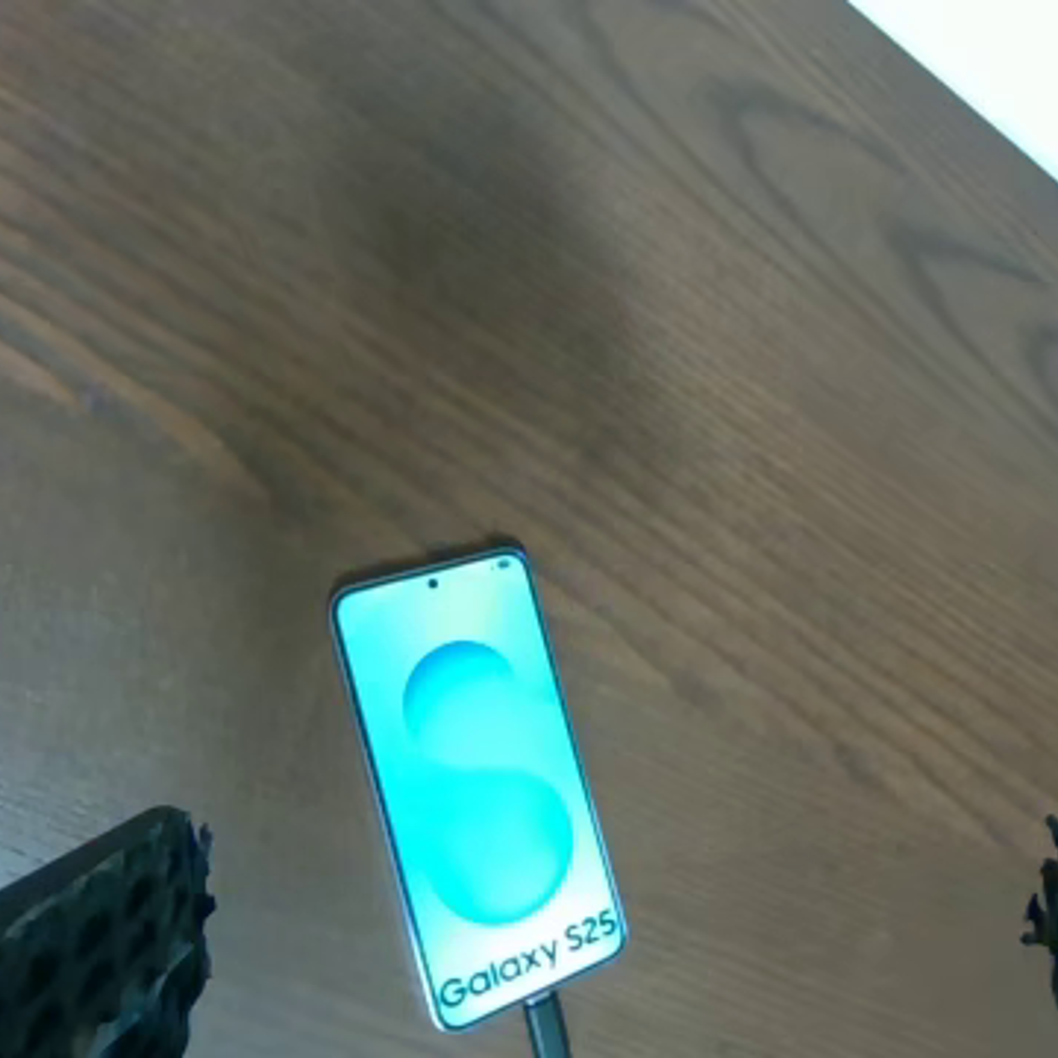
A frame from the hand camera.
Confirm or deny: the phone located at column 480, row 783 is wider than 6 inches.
No
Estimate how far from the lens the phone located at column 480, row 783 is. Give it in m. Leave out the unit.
0.316
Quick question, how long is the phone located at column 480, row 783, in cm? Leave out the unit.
14.7
